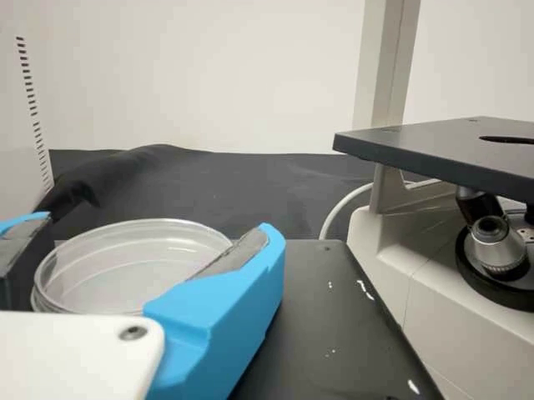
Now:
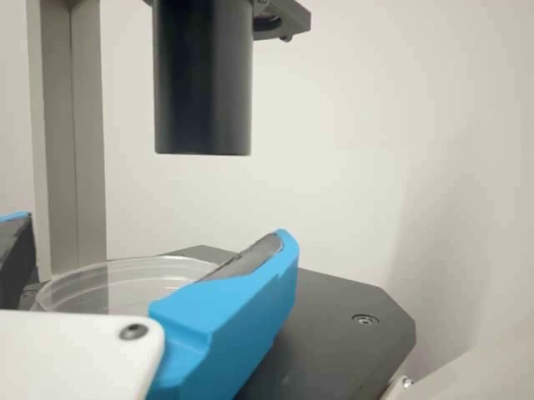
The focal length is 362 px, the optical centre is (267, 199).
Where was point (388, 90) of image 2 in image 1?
out of view
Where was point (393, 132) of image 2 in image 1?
out of view
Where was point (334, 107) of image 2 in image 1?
out of view
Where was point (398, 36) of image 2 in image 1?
out of view
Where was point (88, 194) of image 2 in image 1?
[395, 98]
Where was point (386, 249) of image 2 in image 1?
out of view
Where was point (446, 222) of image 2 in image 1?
out of view
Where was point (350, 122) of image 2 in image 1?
out of view
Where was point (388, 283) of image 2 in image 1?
out of view
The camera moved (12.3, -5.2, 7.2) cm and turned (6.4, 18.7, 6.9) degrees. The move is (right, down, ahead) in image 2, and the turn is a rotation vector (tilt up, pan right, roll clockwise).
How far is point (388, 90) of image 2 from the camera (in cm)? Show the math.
Same point in image 1: out of view, so can't triangulate
Estimated depth ≈ 34.6 cm
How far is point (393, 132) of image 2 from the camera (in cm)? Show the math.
Same point in image 1: out of view, so can't triangulate
Estimated depth ≈ 34.6 cm
